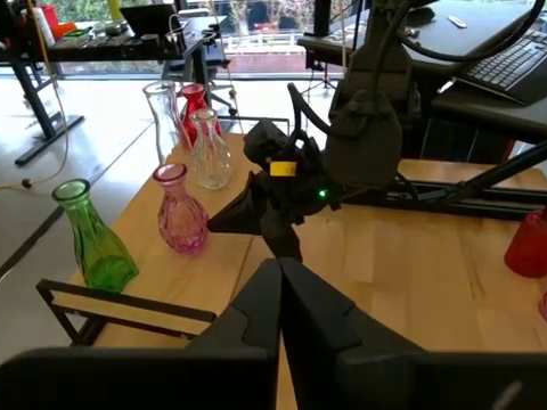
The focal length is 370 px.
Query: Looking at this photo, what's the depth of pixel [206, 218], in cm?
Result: 44.5 cm
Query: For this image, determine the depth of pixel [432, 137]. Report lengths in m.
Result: 1.075 m
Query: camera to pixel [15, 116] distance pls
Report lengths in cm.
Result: 315.3 cm
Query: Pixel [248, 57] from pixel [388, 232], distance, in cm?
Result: 314.3 cm
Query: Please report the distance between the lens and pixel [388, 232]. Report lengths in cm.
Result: 67.0 cm
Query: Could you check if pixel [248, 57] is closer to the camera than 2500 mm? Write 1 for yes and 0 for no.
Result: 0
